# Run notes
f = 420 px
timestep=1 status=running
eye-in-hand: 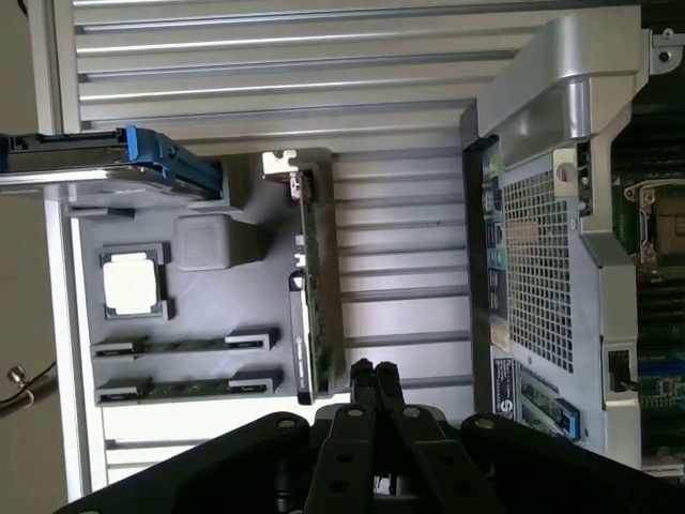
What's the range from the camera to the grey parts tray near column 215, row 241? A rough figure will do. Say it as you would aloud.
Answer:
twenty-one centimetres
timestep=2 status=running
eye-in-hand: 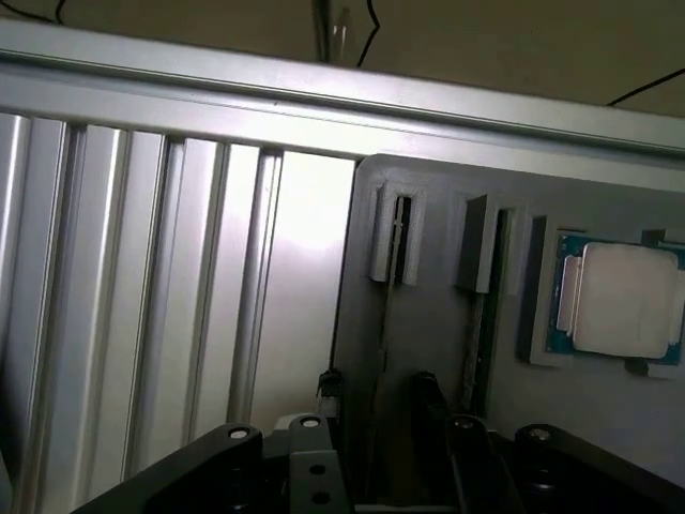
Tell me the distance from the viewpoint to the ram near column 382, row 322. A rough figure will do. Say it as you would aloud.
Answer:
seventeen centimetres
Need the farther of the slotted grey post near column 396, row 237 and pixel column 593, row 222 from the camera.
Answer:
pixel column 593, row 222
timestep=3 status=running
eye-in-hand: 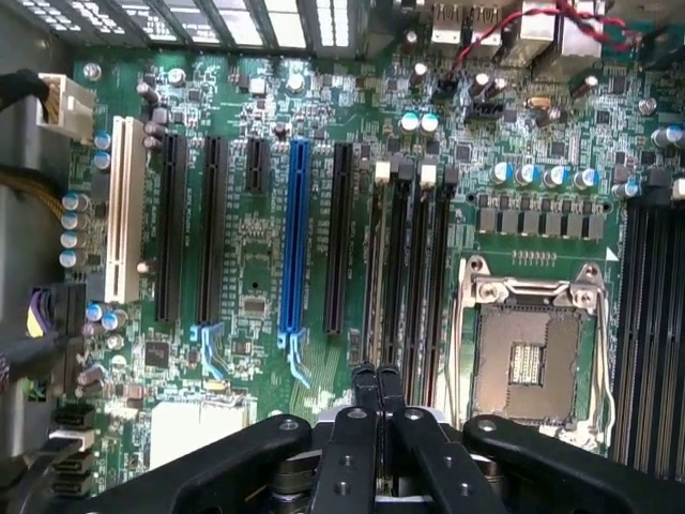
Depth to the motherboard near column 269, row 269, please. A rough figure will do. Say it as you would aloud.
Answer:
twenty-one centimetres
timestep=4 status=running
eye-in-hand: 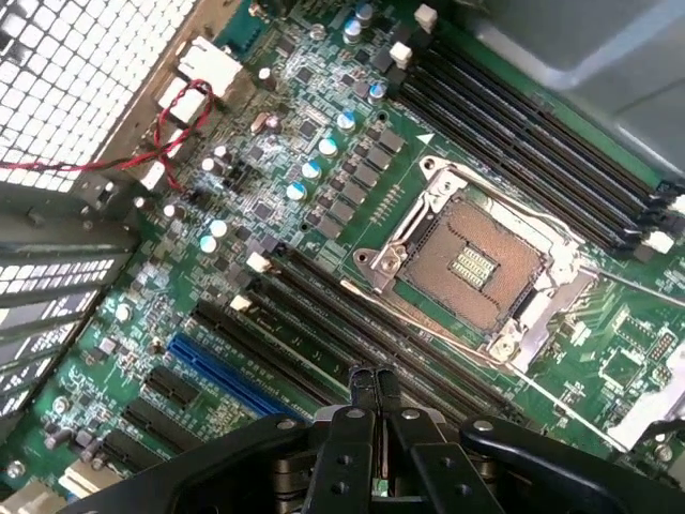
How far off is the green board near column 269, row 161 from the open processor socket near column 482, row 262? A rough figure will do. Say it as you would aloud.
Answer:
twelve centimetres
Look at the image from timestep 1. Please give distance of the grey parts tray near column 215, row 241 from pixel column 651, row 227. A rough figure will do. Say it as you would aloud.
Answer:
thirty-four centimetres
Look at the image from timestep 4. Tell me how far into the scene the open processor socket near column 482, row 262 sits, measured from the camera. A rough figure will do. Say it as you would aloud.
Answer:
twenty-one centimetres
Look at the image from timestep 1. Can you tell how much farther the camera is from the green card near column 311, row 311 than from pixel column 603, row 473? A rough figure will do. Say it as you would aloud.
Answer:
twenty-one centimetres
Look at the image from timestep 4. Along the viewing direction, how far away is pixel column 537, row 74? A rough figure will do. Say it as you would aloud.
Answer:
twenty centimetres
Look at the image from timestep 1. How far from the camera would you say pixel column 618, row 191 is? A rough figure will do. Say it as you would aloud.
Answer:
thirty-four centimetres
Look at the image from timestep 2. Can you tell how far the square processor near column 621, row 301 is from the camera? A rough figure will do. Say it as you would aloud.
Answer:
sixteen centimetres
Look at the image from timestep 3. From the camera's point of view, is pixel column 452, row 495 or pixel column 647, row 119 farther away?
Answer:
pixel column 647, row 119
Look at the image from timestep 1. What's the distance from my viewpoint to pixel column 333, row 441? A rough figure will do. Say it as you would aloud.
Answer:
nine centimetres
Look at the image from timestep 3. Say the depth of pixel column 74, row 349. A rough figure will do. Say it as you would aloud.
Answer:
twenty centimetres
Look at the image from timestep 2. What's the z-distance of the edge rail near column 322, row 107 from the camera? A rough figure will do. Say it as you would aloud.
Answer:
eighteen centimetres
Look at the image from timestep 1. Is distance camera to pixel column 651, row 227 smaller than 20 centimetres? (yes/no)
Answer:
no
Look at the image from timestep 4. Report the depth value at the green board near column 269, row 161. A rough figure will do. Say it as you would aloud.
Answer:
twenty-one centimetres
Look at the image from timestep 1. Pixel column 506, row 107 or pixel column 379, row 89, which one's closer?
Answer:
pixel column 506, row 107
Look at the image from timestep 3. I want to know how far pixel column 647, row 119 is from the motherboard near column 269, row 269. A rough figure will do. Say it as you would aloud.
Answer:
twenty centimetres
